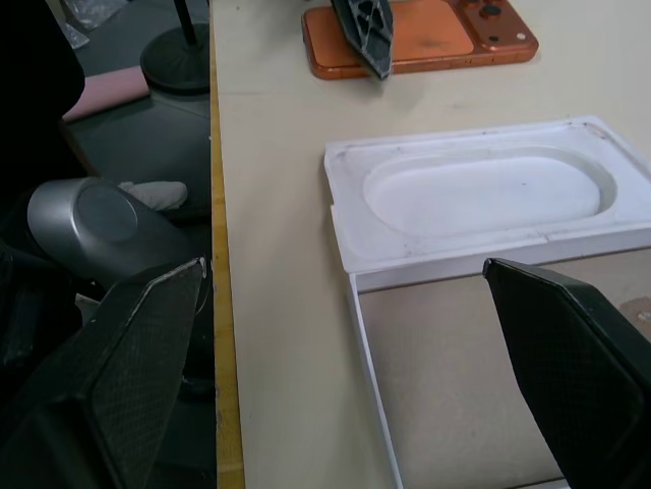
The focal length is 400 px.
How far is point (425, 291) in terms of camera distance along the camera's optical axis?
0.594 feet

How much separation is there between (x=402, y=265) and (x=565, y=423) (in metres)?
0.113

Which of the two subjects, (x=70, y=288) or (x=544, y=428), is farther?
(x=70, y=288)

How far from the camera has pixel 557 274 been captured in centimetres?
7.9

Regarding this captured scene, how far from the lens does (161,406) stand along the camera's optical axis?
7.0cm

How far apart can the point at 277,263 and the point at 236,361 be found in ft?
0.175

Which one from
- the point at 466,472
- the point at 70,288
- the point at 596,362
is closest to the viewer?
the point at 596,362

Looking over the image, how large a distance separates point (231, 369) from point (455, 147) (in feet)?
0.573

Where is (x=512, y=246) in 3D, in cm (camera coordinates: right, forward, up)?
(8.9, 18.5, -0.1)

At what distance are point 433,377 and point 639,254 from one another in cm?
12.2

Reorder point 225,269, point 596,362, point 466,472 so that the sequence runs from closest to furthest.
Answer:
point 596,362, point 466,472, point 225,269

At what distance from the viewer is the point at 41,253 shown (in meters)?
0.306

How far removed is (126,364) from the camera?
60 millimetres

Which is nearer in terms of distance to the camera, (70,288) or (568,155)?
(568,155)

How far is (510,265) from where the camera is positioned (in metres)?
0.091

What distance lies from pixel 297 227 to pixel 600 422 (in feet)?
0.538

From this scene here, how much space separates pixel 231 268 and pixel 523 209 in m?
0.154

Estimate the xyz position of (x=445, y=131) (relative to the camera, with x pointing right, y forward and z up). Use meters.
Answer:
(0.074, 0.238, 0.066)

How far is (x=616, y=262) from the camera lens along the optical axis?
18.8cm

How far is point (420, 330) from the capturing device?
171 millimetres

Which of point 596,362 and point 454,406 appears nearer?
point 596,362

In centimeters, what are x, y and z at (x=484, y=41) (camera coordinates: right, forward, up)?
(11.6, 27.9, 14.2)

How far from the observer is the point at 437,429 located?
0.150 metres
